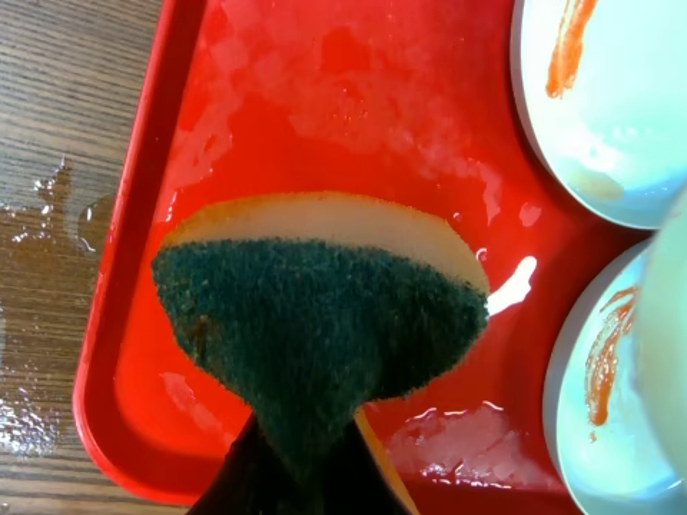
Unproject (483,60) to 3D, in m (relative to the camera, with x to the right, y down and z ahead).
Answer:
(0.064, -0.091, 0.219)

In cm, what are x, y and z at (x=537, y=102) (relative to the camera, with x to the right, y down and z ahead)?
(9.1, -7.4, 22.7)

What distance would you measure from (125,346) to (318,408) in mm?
142

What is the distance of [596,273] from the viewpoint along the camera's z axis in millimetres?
261

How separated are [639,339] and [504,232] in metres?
0.11

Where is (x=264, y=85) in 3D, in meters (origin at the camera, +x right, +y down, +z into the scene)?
(-0.033, -0.071, 0.189)

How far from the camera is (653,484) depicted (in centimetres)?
30.0

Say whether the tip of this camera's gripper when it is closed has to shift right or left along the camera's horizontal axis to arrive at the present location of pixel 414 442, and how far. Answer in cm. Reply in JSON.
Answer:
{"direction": "right", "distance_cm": 4.5}

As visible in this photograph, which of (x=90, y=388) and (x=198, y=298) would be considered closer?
(x=198, y=298)

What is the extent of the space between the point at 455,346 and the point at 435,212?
0.490 feet

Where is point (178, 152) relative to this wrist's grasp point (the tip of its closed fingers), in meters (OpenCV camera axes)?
(-0.057, -0.076, 0.087)

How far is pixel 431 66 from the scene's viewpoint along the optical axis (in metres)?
0.21

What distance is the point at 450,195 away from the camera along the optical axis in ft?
0.74

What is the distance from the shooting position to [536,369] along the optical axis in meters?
0.26

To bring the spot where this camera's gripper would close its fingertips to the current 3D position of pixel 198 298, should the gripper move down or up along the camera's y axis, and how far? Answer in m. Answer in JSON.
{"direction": "up", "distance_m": 0.027}

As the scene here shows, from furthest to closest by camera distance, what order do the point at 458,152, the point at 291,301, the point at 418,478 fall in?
1. the point at 418,478
2. the point at 458,152
3. the point at 291,301

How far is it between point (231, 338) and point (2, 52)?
16.3 centimetres

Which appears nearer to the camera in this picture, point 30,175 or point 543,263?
point 30,175

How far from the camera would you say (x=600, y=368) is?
27.1cm

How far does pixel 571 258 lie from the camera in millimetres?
254

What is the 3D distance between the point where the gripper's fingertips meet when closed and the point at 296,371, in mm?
28

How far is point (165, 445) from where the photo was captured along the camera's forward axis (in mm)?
196

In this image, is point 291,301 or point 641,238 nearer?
point 291,301

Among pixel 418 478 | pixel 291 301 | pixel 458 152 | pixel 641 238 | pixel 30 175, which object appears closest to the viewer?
pixel 291 301

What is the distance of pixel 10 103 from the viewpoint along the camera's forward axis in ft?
0.53

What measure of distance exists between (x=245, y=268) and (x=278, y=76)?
0.14 metres

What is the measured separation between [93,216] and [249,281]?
5.37 inches
